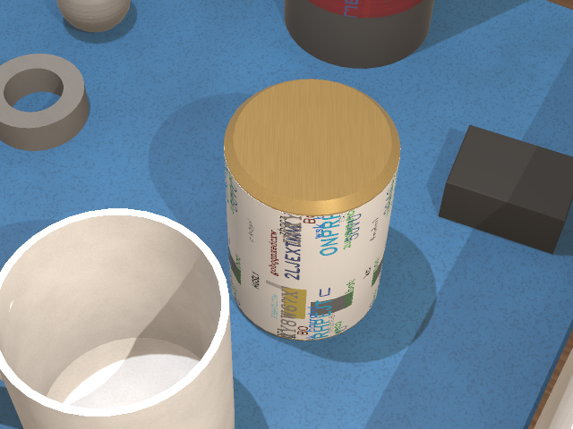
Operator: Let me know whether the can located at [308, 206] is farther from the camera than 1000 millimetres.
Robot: No.
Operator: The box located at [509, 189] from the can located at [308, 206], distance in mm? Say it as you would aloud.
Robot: One hundred forty-seven millimetres.
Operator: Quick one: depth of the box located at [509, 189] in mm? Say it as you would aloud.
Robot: Five hundred thirty-five millimetres.
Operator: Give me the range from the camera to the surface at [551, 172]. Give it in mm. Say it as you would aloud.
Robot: Five hundred forty-two millimetres.
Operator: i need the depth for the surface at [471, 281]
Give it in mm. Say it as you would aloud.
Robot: Five hundred thirty-nine millimetres.
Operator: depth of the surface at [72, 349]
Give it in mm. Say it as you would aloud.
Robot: Four hundred ninety-six millimetres.
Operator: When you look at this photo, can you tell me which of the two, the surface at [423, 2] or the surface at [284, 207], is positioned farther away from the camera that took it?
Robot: The surface at [423, 2].
